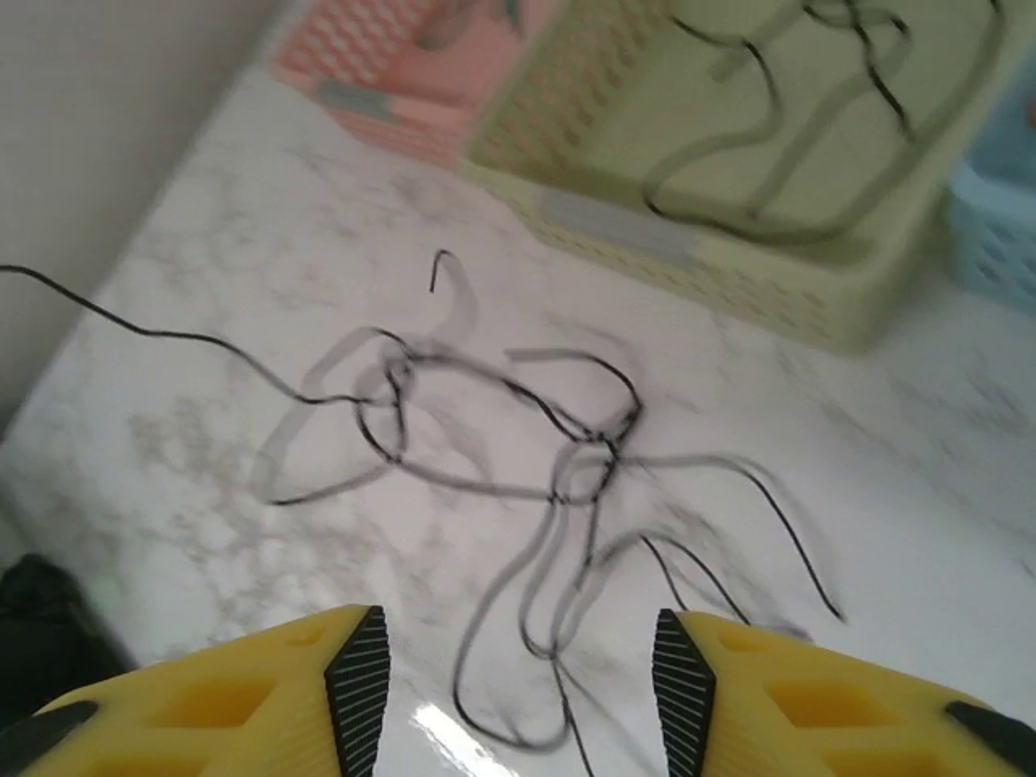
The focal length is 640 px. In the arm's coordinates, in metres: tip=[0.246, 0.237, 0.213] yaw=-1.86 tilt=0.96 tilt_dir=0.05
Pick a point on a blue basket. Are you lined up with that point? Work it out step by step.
Blue basket: pixel (980, 182)
Going straight down, the gripper lands at: (734, 666)
Offset right in the image: about 0.109 m
Offset up in the image: about 0.141 m
Image right, in the arm's axes = (cos(yaw), sin(yaw)) = (cos(-1.86), sin(-1.86)) = (-0.285, -0.958)
Image up, in the arm's axes = (-sin(yaw), cos(yaw)) = (0.958, -0.285)
Move = offset right * image right + offset up * image up = 0.109 * (-0.285, -0.958) + 0.141 * (0.958, -0.285) = (0.104, -0.145) m
New position = tip + move = (0.246, 0.237) + (0.104, -0.145) = (0.350, 0.092) m
Length of the move = sqrt(0.104^2 + (-0.145)^2) = 0.178 m
Lined up (within 0.02 m)? 0.178 >= 0.02, so no
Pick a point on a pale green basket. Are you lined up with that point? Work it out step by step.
Pale green basket: pixel (570, 136)
Going straight down, the gripper lands at: (734, 666)
Offset right in the image: about -0.049 m
Offset up in the image: about 0.283 m
Image right, in the arm's axes = (cos(yaw), sin(yaw)) = (cos(-1.86), sin(-1.86)) = (-0.285, -0.958)
Image up, in the arm's axes = (-sin(yaw), cos(yaw)) = (0.958, -0.285)
Move = offset right * image right + offset up * image up = -0.049 * (-0.285, -0.958) + 0.283 * (0.958, -0.285) = (0.285, -0.034) m
New position = tip + move = (0.246, 0.237) + (0.285, -0.034) = (0.531, 0.203) m
Length of the move = sqrt(0.285^2 + (-0.034)^2) = 0.287 m
Lined up (within 0.02 m)? 0.287 >= 0.02, so no
